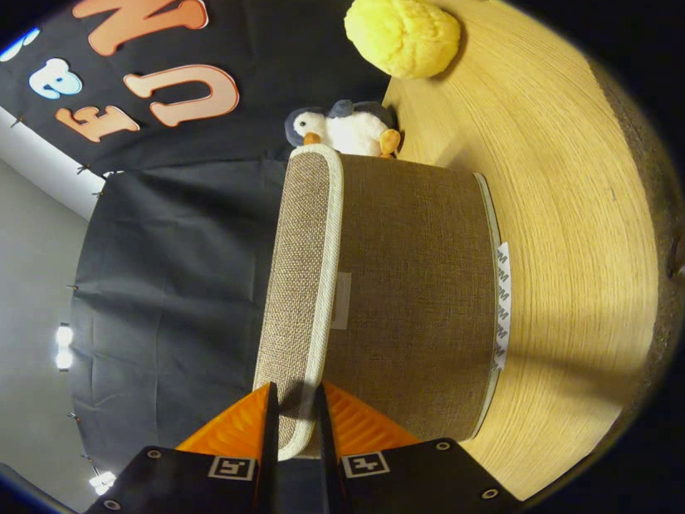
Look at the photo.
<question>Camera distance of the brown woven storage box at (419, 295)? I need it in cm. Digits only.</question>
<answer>16.9</answer>
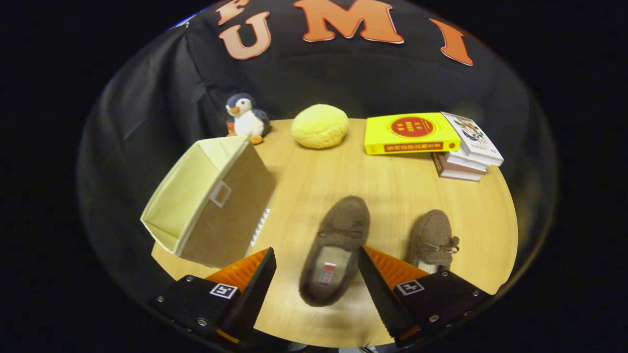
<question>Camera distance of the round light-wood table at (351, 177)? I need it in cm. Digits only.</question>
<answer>40.3</answer>
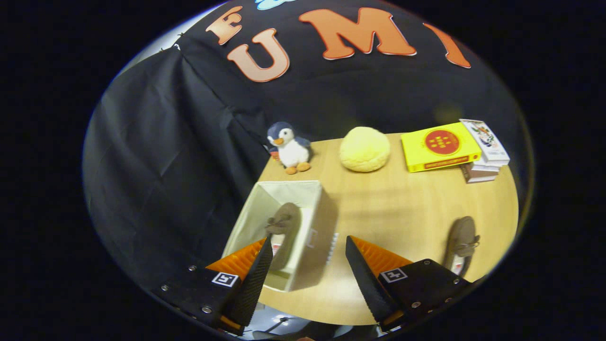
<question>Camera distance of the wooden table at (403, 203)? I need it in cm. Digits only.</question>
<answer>36.9</answer>
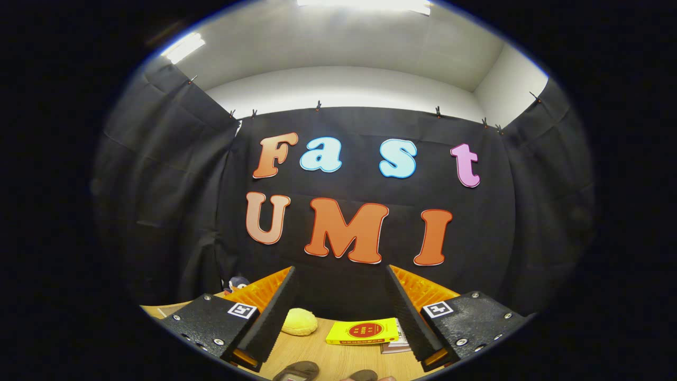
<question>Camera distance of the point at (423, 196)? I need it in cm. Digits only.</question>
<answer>75.3</answer>
